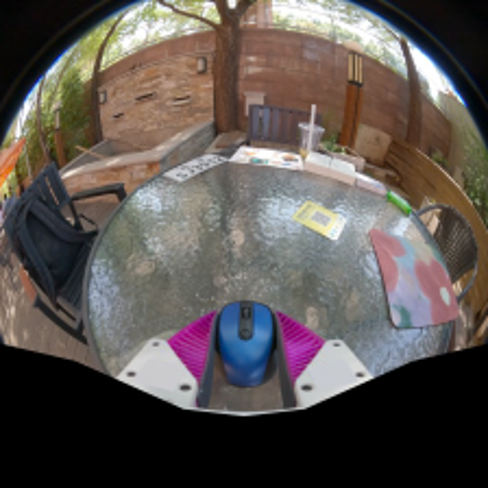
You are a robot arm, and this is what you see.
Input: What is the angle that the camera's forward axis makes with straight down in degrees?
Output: roughly 45°
